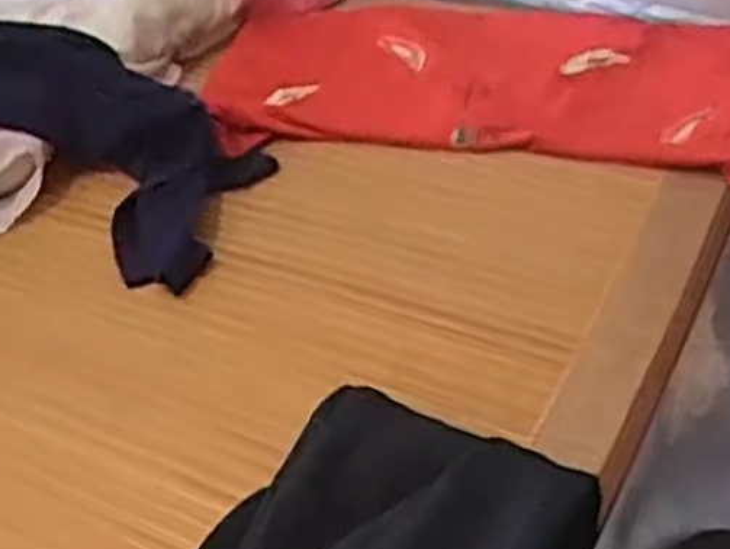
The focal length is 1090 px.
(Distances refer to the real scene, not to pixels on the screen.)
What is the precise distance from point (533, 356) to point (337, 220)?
19.1 centimetres

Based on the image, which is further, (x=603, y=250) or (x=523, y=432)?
(x=603, y=250)

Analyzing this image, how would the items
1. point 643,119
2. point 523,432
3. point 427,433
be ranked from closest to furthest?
1. point 427,433
2. point 523,432
3. point 643,119

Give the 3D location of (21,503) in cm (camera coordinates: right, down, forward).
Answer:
(-20.0, 13.3, 62.2)

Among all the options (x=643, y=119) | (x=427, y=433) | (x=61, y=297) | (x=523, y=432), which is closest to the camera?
(x=427, y=433)

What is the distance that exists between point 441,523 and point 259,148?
415mm

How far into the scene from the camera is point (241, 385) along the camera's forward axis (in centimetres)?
69.1

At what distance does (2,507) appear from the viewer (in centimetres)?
61.9

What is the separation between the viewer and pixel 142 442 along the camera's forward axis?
2.161ft

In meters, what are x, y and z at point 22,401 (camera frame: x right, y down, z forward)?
(-0.221, 0.082, 0.690)

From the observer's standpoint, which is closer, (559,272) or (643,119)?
(559,272)

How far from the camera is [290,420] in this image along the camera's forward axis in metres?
0.66

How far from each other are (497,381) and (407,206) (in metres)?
0.18

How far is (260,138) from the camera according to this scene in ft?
2.88

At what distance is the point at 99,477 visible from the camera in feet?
2.10

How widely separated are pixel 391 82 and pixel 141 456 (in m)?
0.42

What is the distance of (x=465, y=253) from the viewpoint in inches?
31.03

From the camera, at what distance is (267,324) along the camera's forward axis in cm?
73.7

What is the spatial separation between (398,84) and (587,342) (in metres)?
0.31

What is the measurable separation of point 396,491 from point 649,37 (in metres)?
0.54

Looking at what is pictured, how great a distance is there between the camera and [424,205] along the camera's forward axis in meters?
0.83

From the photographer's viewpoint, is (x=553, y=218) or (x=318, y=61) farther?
(x=318, y=61)

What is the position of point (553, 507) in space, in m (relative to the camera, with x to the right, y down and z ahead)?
(0.091, 0.113, 0.546)
